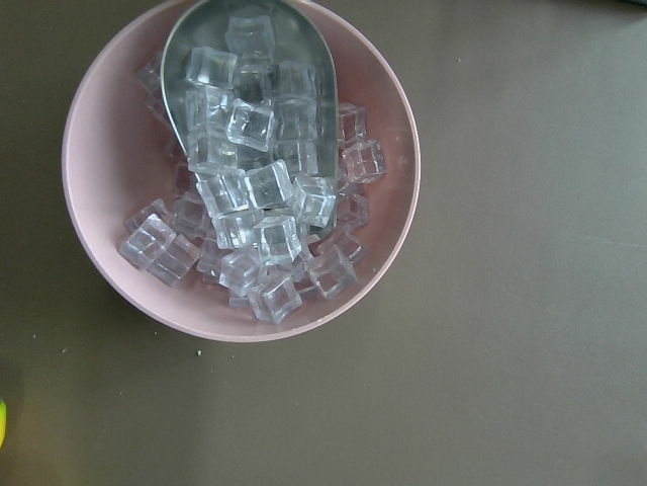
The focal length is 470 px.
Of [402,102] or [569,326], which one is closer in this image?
[402,102]

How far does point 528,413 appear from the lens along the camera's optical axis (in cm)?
37.6

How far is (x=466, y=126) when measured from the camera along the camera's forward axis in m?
0.374

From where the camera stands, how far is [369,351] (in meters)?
0.366

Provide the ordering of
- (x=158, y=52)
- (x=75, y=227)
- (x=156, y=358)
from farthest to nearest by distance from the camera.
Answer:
1. (x=156, y=358)
2. (x=158, y=52)
3. (x=75, y=227)

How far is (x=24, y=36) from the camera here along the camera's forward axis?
0.346 metres

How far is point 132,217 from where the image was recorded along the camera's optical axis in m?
0.301

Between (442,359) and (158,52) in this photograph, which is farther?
(442,359)

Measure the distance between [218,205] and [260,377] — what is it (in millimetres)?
152

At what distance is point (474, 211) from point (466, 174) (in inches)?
1.17

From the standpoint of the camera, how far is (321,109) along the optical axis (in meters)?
0.273

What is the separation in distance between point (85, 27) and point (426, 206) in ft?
0.960

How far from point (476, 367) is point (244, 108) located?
26.5 cm

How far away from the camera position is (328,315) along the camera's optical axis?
0.873ft

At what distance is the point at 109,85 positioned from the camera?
10.62 inches

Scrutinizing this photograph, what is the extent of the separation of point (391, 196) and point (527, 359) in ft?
0.616

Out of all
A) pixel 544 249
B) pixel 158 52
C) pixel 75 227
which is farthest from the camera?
pixel 544 249

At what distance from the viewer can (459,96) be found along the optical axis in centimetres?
37.4

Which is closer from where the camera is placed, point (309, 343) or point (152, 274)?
point (152, 274)

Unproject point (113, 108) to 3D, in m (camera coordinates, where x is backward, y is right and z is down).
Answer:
(-0.280, -0.127, -0.079)

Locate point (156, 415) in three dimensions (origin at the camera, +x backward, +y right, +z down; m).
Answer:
(-0.352, -0.127, 0.131)

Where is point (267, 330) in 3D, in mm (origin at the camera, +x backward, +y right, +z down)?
(-270, -33, 51)

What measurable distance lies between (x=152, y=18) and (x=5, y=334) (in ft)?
0.825
